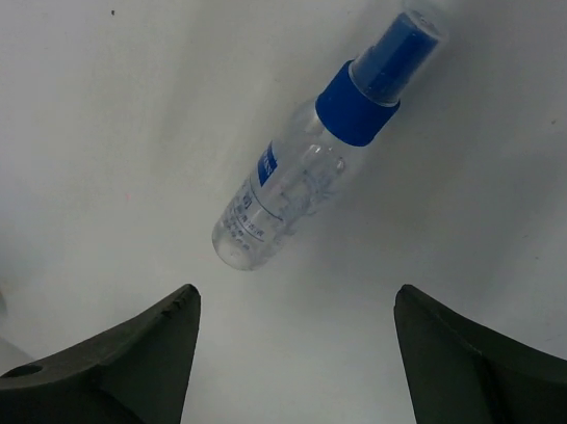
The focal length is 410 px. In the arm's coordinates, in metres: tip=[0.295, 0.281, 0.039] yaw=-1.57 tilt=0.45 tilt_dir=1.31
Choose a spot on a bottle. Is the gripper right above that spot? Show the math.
Bottle: at (367, 102)
Spot straight below the gripper: (345, 213)
Offset right in the picture ≈ 0.013 m
Offset up in the picture ≈ 0.065 m
Picture right, in the arm's axes = (cos(yaw), sin(yaw)) = (cos(-1.57), sin(-1.57)) = (0.001, -1.000)
Picture up, in the arm's axes = (-sin(yaw), cos(yaw)) = (1.000, 0.001)
Move = offset right * picture right + offset up * picture up = 0.013 * (0.001, -1.000) + 0.065 * (1.000, 0.001) = (0.065, -0.013) m
Target = tip + move = (0.295, 0.281) + (0.065, -0.013) = (0.360, 0.268) m
Length of the move = sqrt(0.065^2 + (-0.013)^2) = 0.066 m
Lined up (within 0.02 m)? 0.066 >= 0.02, so no
